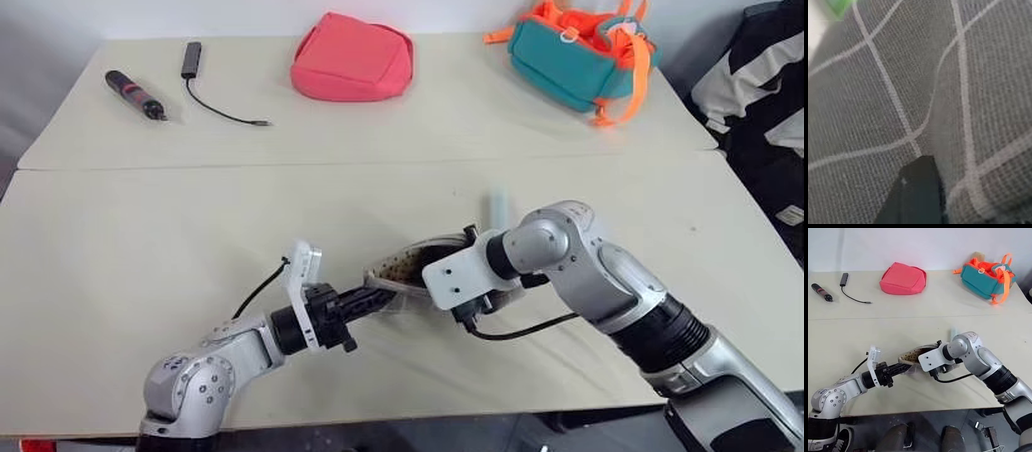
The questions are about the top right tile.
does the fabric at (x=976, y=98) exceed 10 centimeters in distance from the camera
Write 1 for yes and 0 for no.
0
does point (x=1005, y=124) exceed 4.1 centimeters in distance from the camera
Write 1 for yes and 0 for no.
1
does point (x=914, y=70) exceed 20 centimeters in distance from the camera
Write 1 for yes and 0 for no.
0
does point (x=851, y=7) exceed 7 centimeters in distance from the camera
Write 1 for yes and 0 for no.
1
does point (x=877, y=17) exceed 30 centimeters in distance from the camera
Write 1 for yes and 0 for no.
0
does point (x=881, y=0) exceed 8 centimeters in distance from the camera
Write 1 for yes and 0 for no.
1
